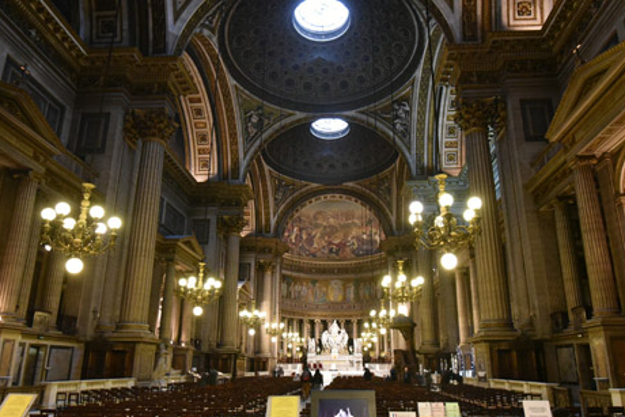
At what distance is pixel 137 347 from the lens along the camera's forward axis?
41.6 ft

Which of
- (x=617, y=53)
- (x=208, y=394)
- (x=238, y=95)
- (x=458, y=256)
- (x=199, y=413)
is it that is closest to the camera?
(x=199, y=413)

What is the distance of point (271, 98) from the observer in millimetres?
26511

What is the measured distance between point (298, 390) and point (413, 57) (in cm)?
1776

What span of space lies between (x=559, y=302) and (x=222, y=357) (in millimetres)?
17568

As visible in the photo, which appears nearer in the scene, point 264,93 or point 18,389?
point 18,389

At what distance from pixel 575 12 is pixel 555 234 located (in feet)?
19.7

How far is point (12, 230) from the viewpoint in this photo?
36.5 ft

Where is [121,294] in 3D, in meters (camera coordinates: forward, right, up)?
(13.34, -5.83, -2.65)

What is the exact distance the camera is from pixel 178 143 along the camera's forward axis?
76.8 ft

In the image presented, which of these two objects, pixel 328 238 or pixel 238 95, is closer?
pixel 238 95

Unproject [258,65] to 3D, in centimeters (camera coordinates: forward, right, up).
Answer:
(2589, -306, 814)

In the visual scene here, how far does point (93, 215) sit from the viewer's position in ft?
28.4

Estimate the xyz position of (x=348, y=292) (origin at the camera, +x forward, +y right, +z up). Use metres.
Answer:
(40.17, 3.39, -7.96)

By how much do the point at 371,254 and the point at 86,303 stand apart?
29.4m

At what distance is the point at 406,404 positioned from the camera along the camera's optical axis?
6.70 metres

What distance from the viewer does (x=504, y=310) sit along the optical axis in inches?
465

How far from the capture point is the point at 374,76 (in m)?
26.4

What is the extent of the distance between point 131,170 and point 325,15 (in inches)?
685

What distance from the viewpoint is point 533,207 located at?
1230 cm

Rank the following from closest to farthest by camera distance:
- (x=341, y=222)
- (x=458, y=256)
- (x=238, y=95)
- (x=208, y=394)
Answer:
(x=208, y=394), (x=458, y=256), (x=238, y=95), (x=341, y=222)

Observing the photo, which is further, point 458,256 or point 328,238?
point 328,238

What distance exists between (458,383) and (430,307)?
9.09 meters
